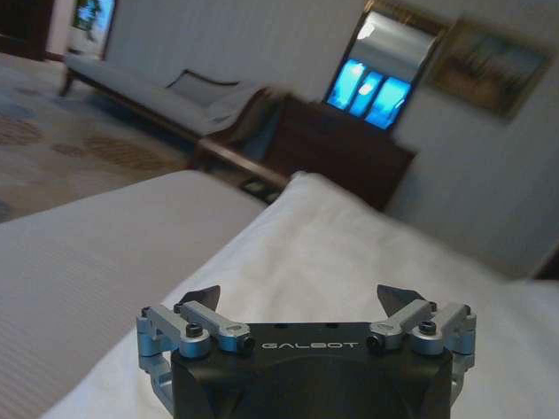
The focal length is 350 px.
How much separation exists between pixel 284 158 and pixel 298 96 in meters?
0.513

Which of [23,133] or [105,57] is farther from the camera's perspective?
[105,57]

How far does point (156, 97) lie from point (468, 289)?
108.46 inches

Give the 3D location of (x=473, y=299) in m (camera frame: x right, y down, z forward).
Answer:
(0.560, 0.261, 0.998)

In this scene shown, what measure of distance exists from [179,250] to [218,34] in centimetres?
301.0

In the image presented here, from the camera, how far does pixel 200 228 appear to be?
42.62 inches

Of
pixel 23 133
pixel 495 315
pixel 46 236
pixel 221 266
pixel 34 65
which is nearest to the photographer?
pixel 221 266

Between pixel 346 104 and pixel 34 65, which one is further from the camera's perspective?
pixel 34 65

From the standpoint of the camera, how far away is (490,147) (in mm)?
3017

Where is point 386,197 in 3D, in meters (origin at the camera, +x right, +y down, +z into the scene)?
(0.882, -0.103, 2.872)

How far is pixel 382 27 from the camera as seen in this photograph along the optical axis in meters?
2.956

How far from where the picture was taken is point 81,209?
924mm

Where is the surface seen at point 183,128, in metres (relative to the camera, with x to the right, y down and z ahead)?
(-0.800, -0.682, 2.918)

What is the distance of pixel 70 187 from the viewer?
6.122ft

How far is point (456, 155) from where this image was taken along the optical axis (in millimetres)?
3096

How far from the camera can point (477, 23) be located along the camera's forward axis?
281.5 cm

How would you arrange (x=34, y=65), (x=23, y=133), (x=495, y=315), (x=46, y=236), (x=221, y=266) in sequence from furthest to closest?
(x=34, y=65) > (x=23, y=133) > (x=495, y=315) > (x=46, y=236) > (x=221, y=266)

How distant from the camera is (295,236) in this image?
906 millimetres

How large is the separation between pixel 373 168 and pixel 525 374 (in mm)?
2220

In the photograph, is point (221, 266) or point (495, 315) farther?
point (495, 315)

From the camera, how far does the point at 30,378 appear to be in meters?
0.492

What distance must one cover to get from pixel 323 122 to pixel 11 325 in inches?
101.31

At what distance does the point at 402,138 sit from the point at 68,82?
9.902 ft
